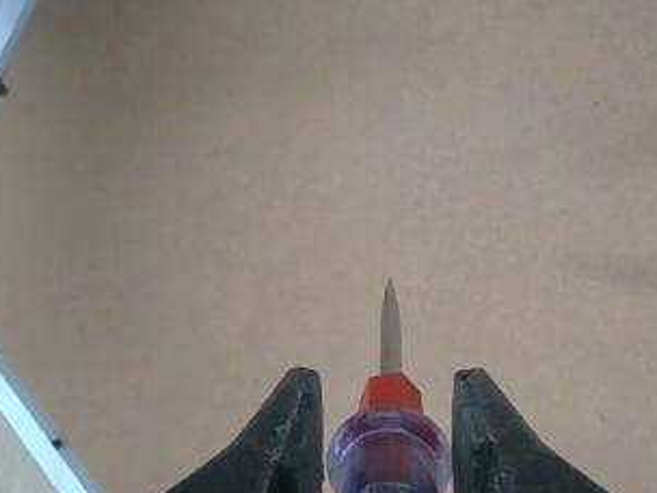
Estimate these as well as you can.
Tell me how far into the scene the spot at (422, 135) sits, measured from the camera.
The camera is separated from the spot at (422, 135) by 29.5 cm.
Tell me how far into the scene the spot at (472, 33) sits, measured from the camera.
The camera is separated from the spot at (472, 33) by 28.2 cm.
Tell me how far into the scene the spot at (560, 329) sits, measured from the camera.
The camera is separated from the spot at (560, 329) by 27.6 cm.
Tell me how far into the scene the spot at (52, 303) sits, measured from the camera.
The camera is separated from the spot at (52, 303) by 41.0 cm.
Tell me how far into the scene the spot at (407, 135) sits, measured from the camera.
The camera is separated from the spot at (407, 135) by 29.8 cm.
